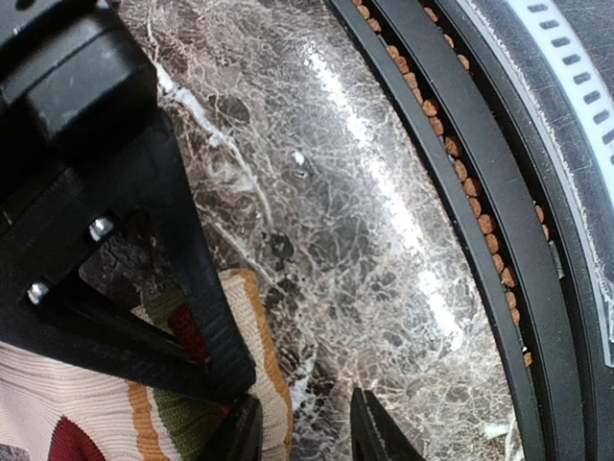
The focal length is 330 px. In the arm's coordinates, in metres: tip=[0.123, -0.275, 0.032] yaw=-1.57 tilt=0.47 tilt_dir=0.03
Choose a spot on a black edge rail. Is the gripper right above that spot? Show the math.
Black edge rail: at (410, 112)
Spot straight below the gripper: (307, 379)
Gap right in the picture ≈ 0.042 m
Gap up in the picture ≈ 0.100 m
Picture right, in the arm's axes = (cos(yaw), sin(yaw)) = (cos(-1.57), sin(-1.57)) = (0.001, -1.000)
Picture up, in the arm's axes = (-sin(yaw), cos(yaw)) = (1.000, 0.001)
Move = gap right × picture right + gap up × picture up = 0.042 × (0.001, -1.000) + 0.100 × (1.000, 0.001) = (0.100, -0.042) m
Target = tip + move = (0.123, -0.275) + (0.100, -0.042) = (0.223, -0.317) m
Length of the move = √(0.100² + (-0.042)²) = 0.108 m
Lined up (within 0.02 m)? 0.108 ≥ 0.02, so no
